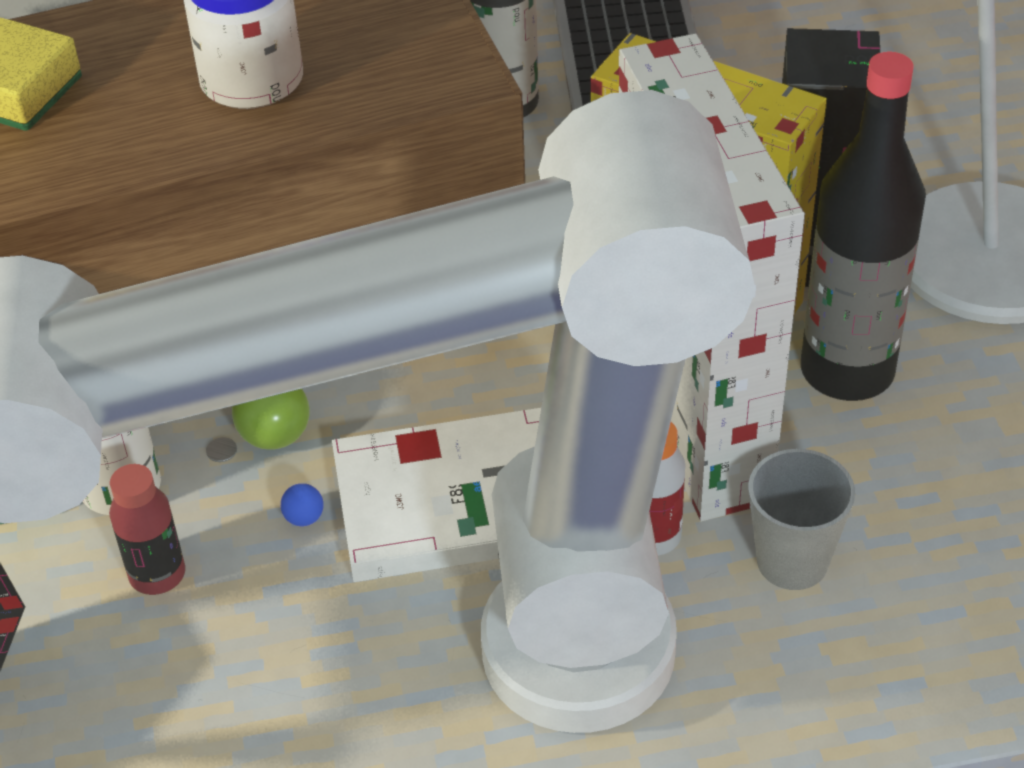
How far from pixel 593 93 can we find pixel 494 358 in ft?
0.764

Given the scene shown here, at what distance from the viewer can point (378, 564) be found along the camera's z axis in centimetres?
137.8

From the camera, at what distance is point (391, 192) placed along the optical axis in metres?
1.425

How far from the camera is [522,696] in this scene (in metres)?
1.279

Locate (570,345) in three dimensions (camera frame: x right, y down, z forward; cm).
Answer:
(3.3, -2.2, 108.0)

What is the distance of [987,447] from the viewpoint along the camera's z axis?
1.456 metres

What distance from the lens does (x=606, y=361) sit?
1.069 m

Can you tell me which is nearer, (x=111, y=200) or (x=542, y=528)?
(x=542, y=528)

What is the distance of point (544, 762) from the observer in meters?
1.280

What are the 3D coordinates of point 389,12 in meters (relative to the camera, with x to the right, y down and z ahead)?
(-0.096, -0.290, 1.478)

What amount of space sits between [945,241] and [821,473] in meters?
0.328

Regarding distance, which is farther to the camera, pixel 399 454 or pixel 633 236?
pixel 399 454

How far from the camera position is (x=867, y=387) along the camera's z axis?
1483mm

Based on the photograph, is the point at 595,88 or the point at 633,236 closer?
the point at 633,236

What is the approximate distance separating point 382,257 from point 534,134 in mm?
727

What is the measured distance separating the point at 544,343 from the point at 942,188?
0.380 metres

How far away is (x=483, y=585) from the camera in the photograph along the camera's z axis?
1382 mm

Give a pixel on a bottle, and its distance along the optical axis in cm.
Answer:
[145, 531], 133.3 cm
